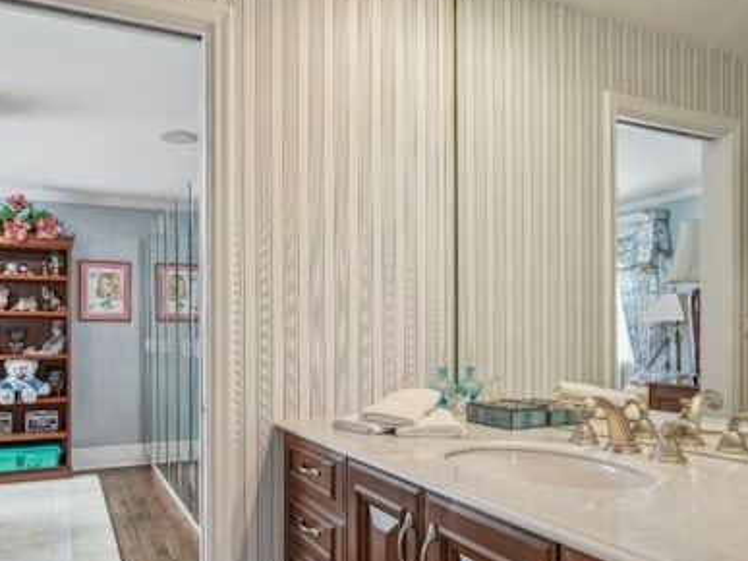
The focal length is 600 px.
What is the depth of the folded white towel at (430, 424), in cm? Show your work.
Edge pixels: (396, 429), (464, 430)
True size: about 18.1 cm
Size in pixels = sqrt((464 - 396)^2 + (430 - 429)^2) = 68 px
Distance = focal length * true size / size in pixels = 600 * 18.1 / 68 = 159.7 cm
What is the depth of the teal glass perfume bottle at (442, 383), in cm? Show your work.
Edge pixels: (437, 366), (452, 405)
True size: about 14.1 cm
Size in pixels = sqrt((452 - 437)^2 + (405 - 366)^2) = 42 px
Distance = focal length * true size / size in pixels = 600 * 14.1 / 42 = 201.4 cm
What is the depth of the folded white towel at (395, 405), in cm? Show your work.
Edge pixels: (360, 414), (439, 401)
True size: about 22.1 cm
Size in pixels = sqrt((439 - 360)^2 + (414 - 401)^2) = 80 px
Distance = focal length * true size / size in pixels = 600 * 22.1 / 80 = 165.8 cm
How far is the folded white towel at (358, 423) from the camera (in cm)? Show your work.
Edge pixels: (333, 420), (391, 430)
True size: about 16.1 cm
Size in pixels = sqrt((391 - 333)^2 + (430 - 420)^2) = 59 px
Distance = focal length * true size / size in pixels = 600 * 16.1 / 59 = 163.7 cm
